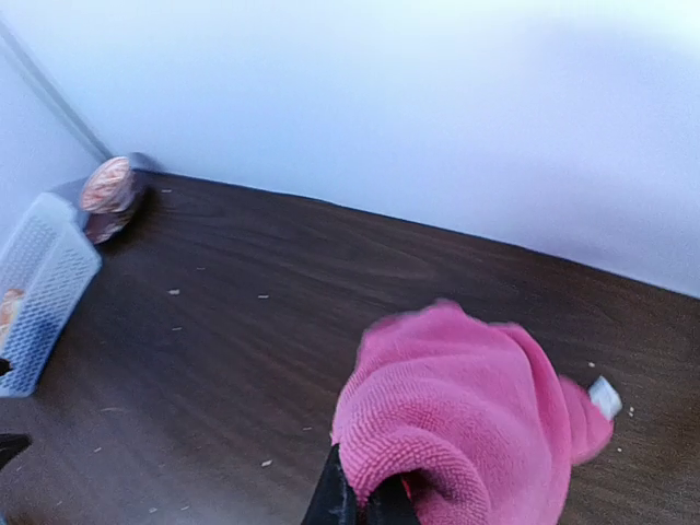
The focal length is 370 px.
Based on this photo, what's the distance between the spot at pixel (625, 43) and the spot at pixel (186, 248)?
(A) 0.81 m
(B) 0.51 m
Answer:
B
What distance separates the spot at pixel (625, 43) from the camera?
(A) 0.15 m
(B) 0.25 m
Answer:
A
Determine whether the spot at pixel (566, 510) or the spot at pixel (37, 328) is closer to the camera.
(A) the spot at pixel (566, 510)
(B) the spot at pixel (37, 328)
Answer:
A
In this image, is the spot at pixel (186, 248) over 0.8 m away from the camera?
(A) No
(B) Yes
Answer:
A
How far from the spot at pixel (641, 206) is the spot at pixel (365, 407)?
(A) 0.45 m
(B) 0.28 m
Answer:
B
